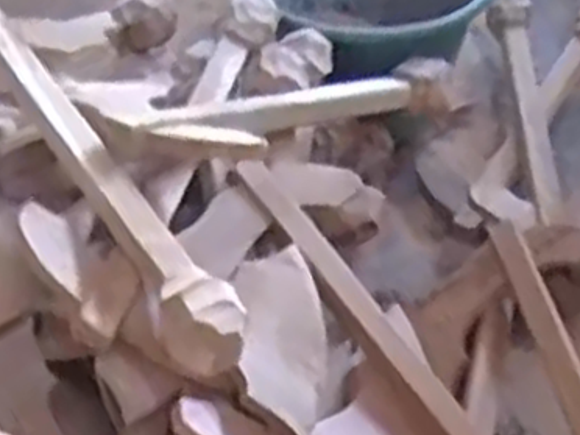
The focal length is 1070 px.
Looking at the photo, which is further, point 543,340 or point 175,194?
point 543,340

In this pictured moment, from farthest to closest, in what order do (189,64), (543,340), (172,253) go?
(189,64) → (543,340) → (172,253)

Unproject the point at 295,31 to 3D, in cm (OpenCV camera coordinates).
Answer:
(0.5, -16.8, 96.2)

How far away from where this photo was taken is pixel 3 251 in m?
0.81

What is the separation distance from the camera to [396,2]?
1.18 meters

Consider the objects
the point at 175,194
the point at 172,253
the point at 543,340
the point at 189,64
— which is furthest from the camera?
the point at 189,64

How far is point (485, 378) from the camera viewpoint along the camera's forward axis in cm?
91.2

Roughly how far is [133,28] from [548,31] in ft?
2.06

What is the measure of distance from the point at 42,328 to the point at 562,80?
0.70 meters

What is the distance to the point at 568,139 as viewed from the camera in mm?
1250

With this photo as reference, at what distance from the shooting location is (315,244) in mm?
829

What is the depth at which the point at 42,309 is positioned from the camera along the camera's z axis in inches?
31.44

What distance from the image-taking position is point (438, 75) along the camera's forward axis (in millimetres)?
1008

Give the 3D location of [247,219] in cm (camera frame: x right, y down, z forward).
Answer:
(-3.3, 0.1, 83.5)

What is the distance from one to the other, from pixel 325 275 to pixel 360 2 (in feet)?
1.54

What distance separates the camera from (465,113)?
1174 mm

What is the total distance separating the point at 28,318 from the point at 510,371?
1.377ft

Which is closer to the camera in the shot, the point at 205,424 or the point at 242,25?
the point at 205,424

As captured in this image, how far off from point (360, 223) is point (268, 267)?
0.17 meters

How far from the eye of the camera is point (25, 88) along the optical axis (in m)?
0.81

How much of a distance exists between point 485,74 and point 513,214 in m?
0.28

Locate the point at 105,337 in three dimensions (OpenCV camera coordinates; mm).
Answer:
(-122, 79, 714)

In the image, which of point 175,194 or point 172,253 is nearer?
point 172,253
